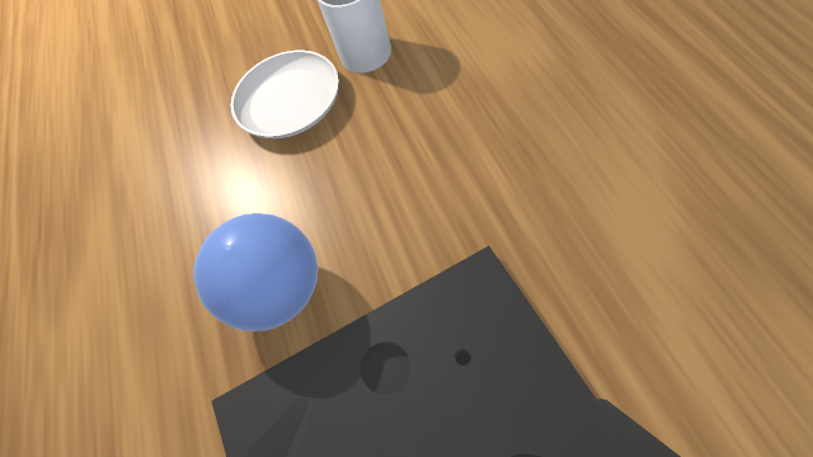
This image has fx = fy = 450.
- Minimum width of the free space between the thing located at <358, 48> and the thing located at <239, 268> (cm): 13.0 centimeters
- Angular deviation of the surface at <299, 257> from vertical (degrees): 24°
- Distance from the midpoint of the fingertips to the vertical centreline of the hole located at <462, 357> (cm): 2.3 centimeters
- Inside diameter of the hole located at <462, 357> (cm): 0.7 centimeters
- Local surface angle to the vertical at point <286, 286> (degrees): 26°
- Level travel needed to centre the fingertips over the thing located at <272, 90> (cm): 22.3 centimeters
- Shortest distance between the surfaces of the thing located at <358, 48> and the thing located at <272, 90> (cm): 0.8 centimeters
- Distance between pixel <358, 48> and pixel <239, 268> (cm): 17.0 centimeters
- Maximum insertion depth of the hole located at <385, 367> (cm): 0.7 centimeters
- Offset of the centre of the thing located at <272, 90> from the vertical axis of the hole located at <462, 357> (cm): 20.5 centimeters
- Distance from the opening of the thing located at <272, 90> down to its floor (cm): 0.9 centimeters
